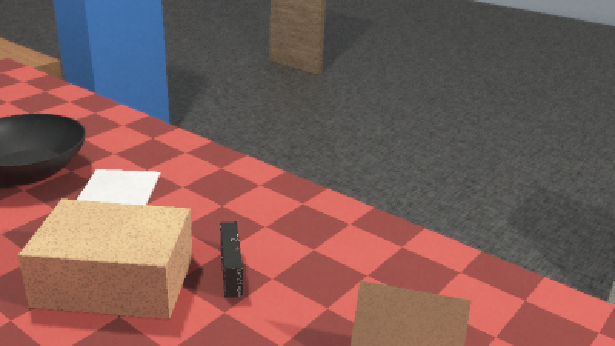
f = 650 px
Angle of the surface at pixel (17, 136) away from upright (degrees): 43
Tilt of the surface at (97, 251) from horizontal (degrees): 0
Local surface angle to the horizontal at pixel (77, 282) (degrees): 90
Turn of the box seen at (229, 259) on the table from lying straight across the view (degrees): 81
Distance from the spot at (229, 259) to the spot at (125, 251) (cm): 8.6
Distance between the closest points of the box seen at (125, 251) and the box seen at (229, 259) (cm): 2.6
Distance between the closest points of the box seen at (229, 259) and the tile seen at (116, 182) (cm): 11.1
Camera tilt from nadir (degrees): 62
